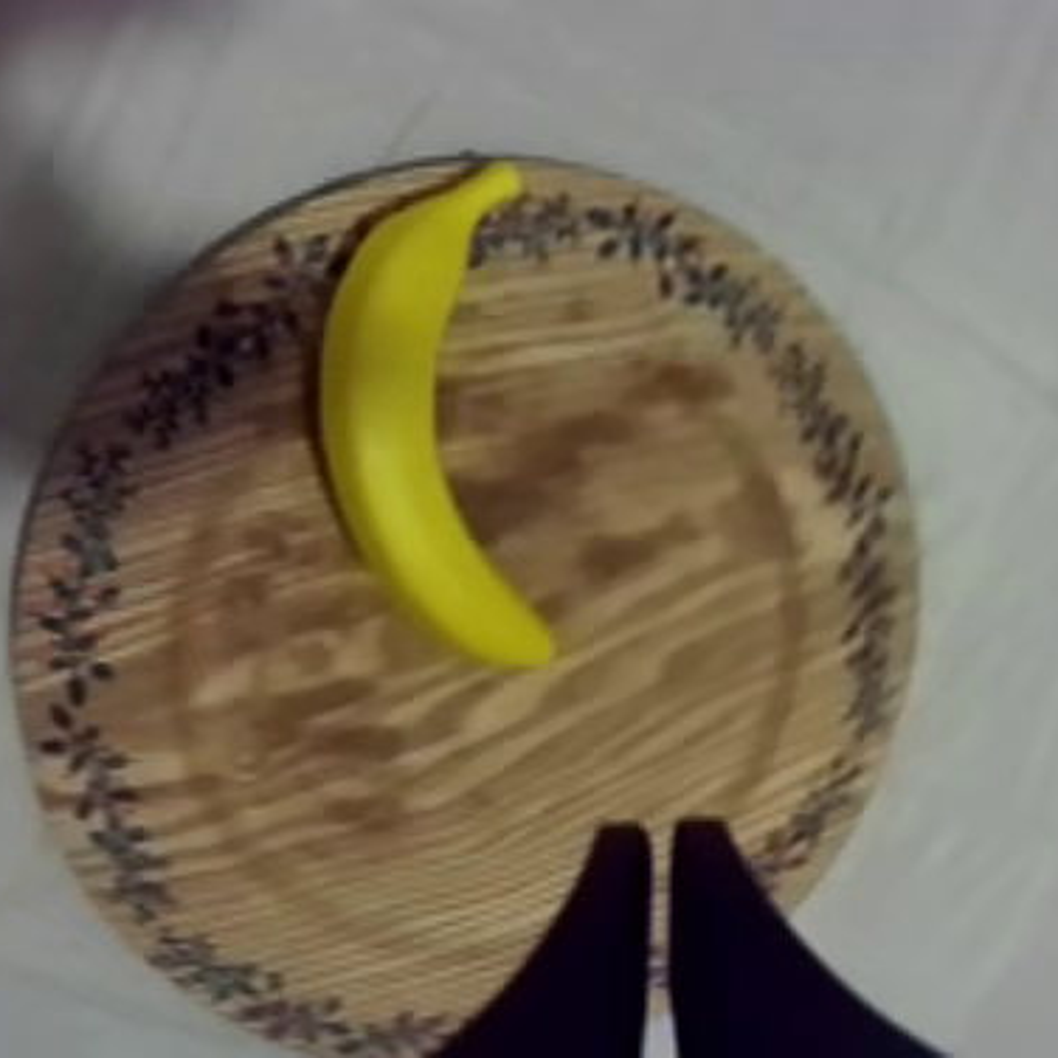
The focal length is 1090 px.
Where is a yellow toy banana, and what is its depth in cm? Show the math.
Location: (406, 274)
Edge pixels: (413, 203), (445, 636)
Apparent span = sqrt((445 - 413)^2 + (636 - 203)^2) = 434 px
Actual span: about 13.1 cm
Depth = focal length * actual span / apparent span = 1090 * 13.1 / 434 = 32.9 cm
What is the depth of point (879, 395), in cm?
40.5
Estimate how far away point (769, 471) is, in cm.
38.2
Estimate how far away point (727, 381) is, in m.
0.370
